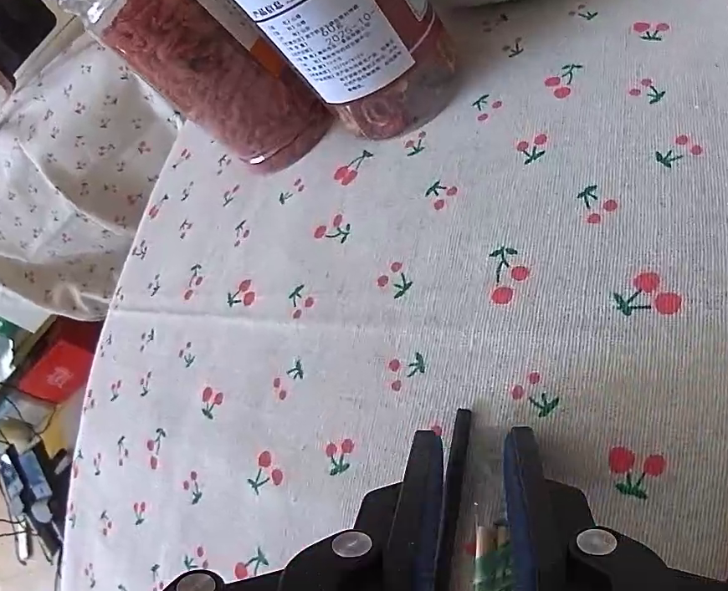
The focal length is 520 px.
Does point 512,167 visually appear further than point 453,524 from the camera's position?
Yes

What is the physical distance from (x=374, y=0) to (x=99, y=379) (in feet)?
0.749

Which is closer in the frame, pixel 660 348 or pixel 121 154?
pixel 660 348

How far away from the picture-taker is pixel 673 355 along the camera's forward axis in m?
0.106

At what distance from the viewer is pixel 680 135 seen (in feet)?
0.416

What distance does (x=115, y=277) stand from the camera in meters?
0.571

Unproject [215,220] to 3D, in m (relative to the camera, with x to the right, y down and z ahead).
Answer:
(-0.074, -0.037, 0.245)

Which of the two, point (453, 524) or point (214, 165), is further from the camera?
point (214, 165)

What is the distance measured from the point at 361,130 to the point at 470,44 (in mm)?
60

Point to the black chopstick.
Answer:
(453, 463)

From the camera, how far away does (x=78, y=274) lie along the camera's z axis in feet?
1.834

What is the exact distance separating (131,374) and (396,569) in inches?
7.99

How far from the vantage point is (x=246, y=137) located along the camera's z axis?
215 mm

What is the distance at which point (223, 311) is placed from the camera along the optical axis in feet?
0.687

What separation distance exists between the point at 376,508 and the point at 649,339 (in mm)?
76

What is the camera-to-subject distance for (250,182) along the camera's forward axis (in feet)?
0.793

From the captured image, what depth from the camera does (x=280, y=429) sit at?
167 mm

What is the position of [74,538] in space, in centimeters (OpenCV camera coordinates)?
(-16.4, 12.4, 22.4)
